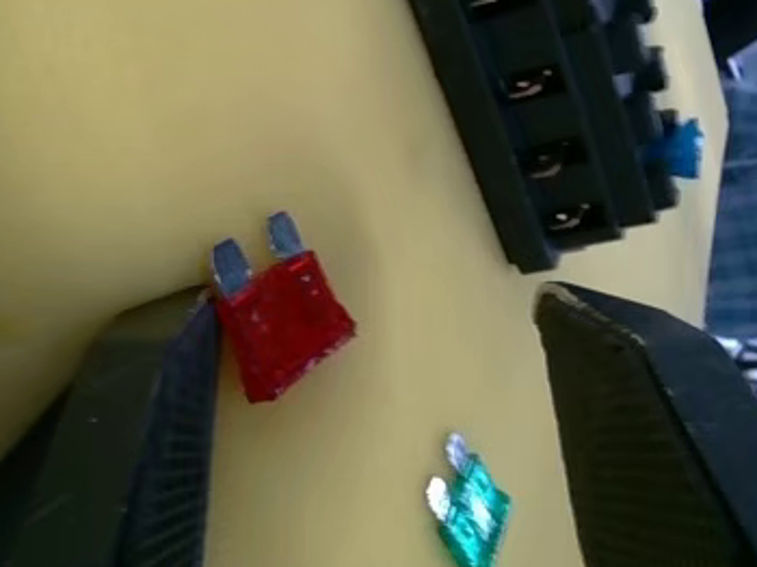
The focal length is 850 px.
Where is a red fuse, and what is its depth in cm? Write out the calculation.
Pixel: (286, 325)
Endpoints: (232, 241), (306, 370)
Apparent span = sqrt((306 - 232)**2 + (370 - 241)**2) = 149 px
Actual span ~ 1.8 cm
Distance = focal length * actual span / apparent span = 850 * 1.8 / 149 = 10.3 cm
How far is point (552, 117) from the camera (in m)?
0.168
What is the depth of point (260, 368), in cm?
9.8
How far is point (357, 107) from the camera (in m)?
0.139
